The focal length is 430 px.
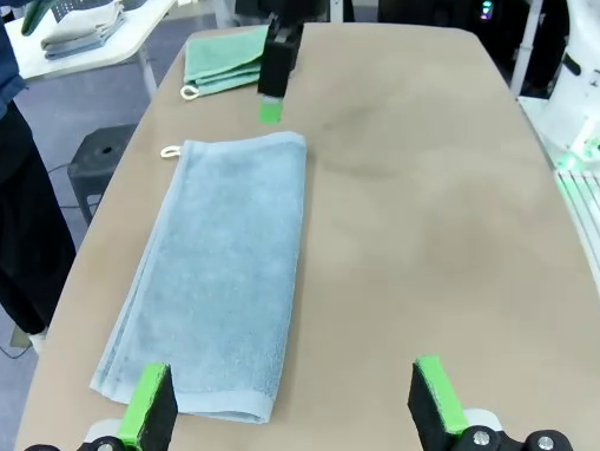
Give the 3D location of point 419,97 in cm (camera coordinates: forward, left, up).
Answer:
(62.5, -18.3, 19.9)

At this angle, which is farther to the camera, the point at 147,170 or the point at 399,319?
the point at 147,170

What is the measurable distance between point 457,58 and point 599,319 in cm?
53.1

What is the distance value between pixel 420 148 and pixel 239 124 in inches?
9.98

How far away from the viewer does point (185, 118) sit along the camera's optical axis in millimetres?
623

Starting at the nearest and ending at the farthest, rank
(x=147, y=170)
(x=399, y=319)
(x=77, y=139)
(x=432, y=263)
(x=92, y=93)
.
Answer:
1. (x=399, y=319)
2. (x=432, y=263)
3. (x=147, y=170)
4. (x=77, y=139)
5. (x=92, y=93)

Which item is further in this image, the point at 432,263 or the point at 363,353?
the point at 432,263

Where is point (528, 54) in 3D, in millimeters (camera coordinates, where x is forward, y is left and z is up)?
(1698, -1066, 811)

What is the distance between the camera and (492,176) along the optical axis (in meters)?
0.507

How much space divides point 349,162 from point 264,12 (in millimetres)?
223

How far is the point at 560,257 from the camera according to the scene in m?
0.421

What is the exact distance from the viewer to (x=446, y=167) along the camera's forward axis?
20.47 inches

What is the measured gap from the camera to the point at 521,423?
30.8 centimetres

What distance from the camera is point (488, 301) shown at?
39.2 centimetres

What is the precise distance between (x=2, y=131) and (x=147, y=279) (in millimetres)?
430

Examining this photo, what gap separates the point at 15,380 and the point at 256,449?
1.420m

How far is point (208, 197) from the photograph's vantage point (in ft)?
1.650

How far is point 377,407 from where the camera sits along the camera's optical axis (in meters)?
0.332

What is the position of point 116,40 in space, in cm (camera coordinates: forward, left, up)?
(89.3, 43.4, 44.7)

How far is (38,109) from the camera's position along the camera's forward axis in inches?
96.91

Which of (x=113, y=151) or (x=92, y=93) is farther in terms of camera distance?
(x=92, y=93)

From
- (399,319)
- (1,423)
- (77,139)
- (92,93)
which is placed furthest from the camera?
(92,93)

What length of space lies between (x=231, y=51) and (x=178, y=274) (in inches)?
18.18
